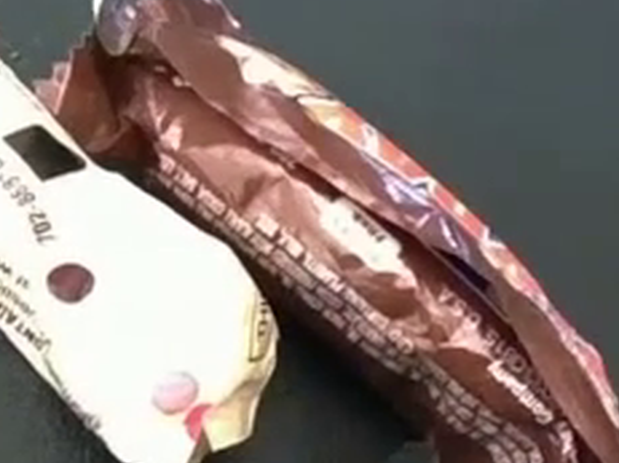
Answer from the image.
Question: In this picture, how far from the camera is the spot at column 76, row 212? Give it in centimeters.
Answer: 10.0 centimeters.

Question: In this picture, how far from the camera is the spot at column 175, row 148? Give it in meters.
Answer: 0.109 meters.

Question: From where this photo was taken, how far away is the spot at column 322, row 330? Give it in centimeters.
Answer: 10.5 centimeters.

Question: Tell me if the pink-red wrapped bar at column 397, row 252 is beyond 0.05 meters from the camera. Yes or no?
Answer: Yes.

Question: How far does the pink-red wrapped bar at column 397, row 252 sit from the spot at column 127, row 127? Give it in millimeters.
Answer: 36 millimeters.

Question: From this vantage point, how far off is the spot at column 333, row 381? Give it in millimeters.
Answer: 107 millimeters.

